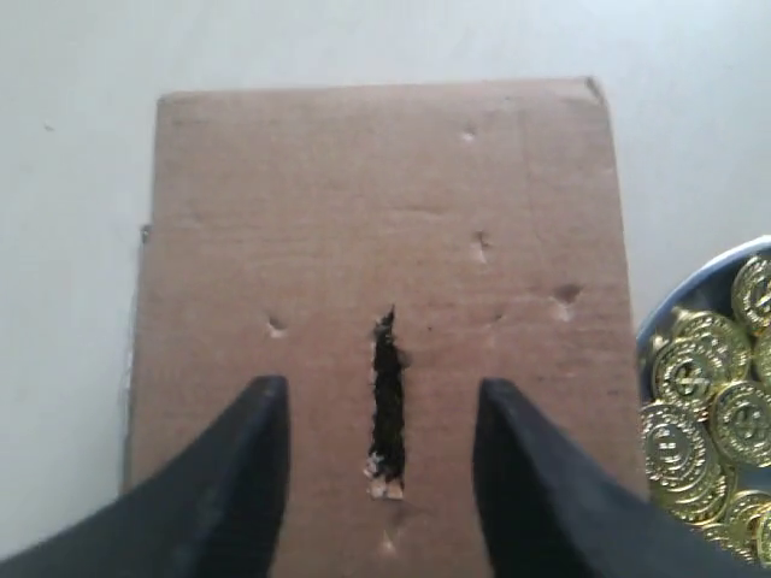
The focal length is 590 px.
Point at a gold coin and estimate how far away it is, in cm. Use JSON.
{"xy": [740, 418], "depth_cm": 24.1}
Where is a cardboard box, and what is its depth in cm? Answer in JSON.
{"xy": [455, 204], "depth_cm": 16.5}
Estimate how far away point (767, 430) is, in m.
0.240
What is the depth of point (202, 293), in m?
0.163
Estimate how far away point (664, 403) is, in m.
0.244
